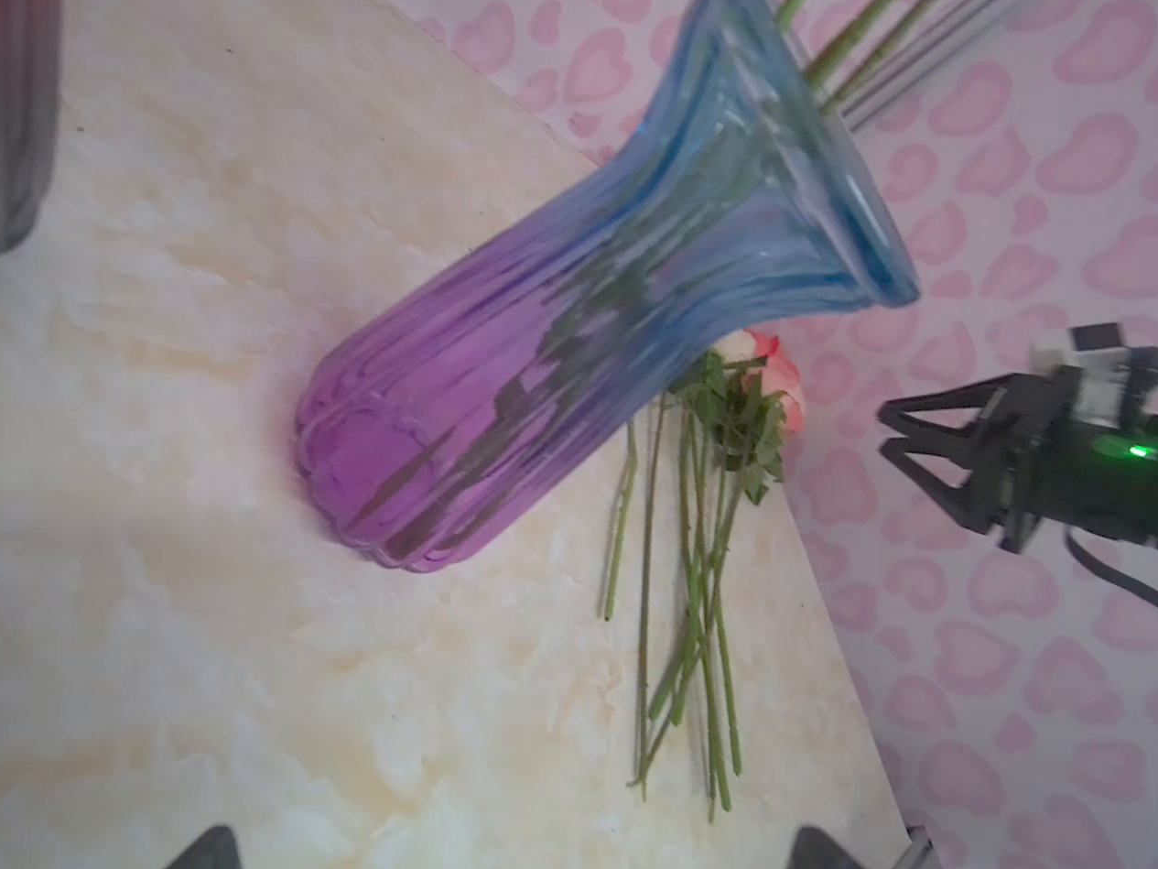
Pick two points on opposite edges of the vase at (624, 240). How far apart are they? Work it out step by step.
Actual size ≈ 21.1 cm
Opposite edges: (297, 429), (838, 118)
Size in the image = √((838 − 297)² + (429 − 118)²) = 624 px
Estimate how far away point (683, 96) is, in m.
0.15
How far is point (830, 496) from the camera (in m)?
0.74
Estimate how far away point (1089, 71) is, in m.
0.60
